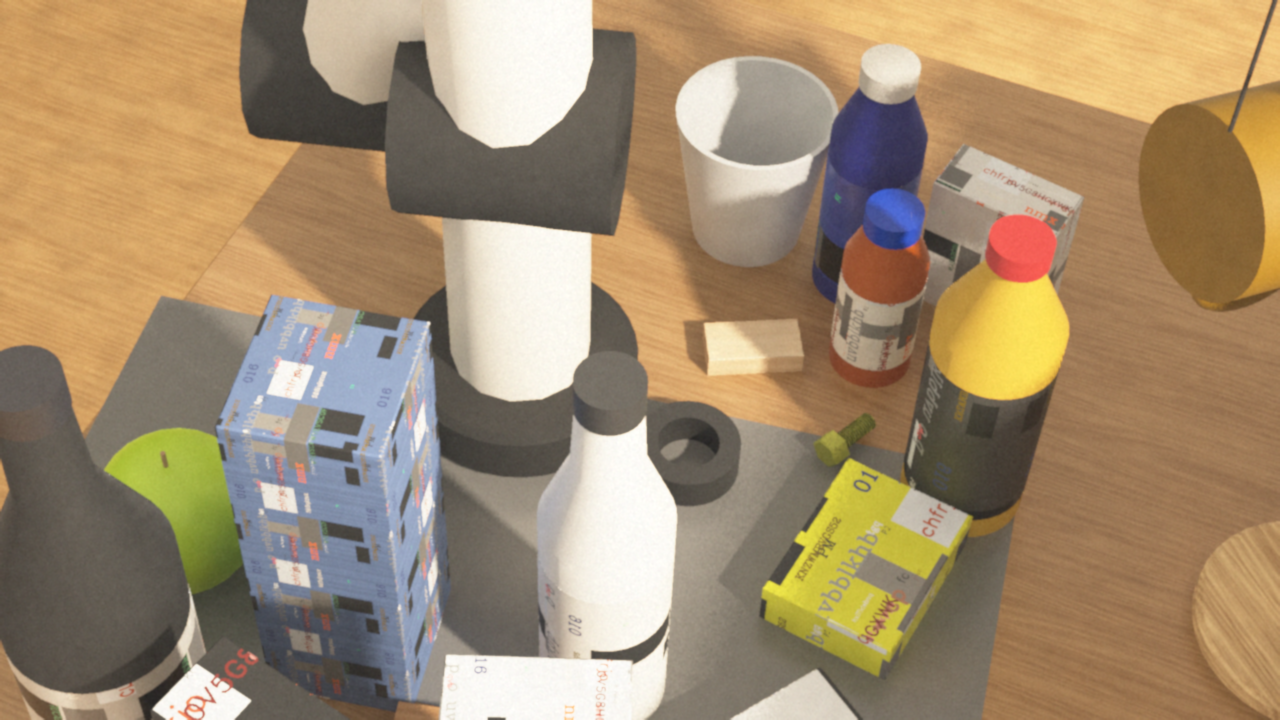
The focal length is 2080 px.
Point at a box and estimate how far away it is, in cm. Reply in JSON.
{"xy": [865, 568], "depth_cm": 101.0}
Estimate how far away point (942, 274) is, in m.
1.134
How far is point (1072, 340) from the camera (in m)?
1.142
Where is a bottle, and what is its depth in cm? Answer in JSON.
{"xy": [869, 154], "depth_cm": 106.3}
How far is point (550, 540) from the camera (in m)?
0.877
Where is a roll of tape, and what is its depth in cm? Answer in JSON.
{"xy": [704, 431], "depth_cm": 108.1}
